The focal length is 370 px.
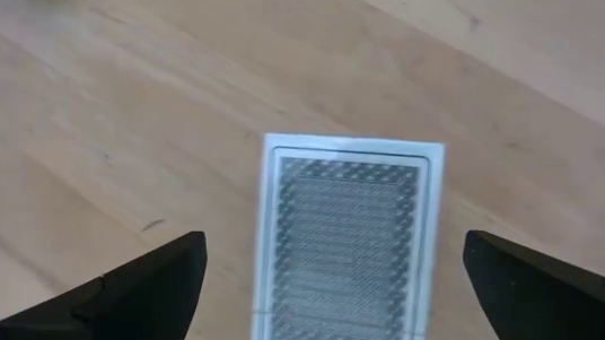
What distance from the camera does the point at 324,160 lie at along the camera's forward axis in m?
0.136

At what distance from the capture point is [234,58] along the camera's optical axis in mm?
160

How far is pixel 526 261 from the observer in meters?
0.081

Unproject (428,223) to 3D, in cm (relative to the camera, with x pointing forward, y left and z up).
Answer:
(12.9, -4.5, -1.9)

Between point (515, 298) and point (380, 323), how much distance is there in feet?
0.197

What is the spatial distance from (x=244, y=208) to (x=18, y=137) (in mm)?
126

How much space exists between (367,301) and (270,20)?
4.74 inches

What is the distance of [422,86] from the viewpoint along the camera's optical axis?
146 mm

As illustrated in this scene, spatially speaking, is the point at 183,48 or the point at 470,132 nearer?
the point at 470,132

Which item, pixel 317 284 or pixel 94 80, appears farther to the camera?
pixel 94 80

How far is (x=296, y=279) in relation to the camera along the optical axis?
0.457 ft

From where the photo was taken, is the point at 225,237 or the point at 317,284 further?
the point at 225,237

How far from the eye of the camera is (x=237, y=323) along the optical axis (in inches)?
6.44

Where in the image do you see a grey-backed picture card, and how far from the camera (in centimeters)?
[345, 258], 13.6 centimeters

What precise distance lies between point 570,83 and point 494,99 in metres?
0.026

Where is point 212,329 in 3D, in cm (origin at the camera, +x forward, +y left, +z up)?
(16.6, 4.2, -7.4)

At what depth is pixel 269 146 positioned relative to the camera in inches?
5.50

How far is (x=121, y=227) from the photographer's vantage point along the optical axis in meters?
0.174
